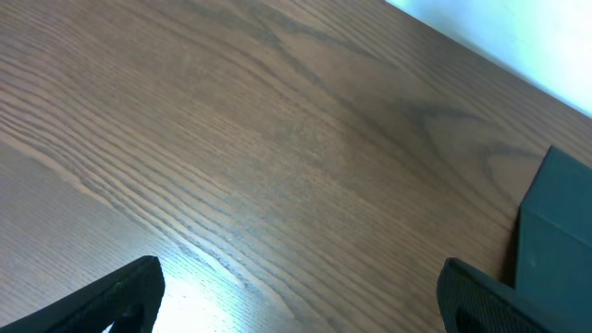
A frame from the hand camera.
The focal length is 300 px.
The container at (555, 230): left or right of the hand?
right
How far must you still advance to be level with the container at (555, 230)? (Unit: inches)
about 7.3 inches
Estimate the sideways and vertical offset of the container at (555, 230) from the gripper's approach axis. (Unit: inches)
right 10.8 inches and down 5.1 inches
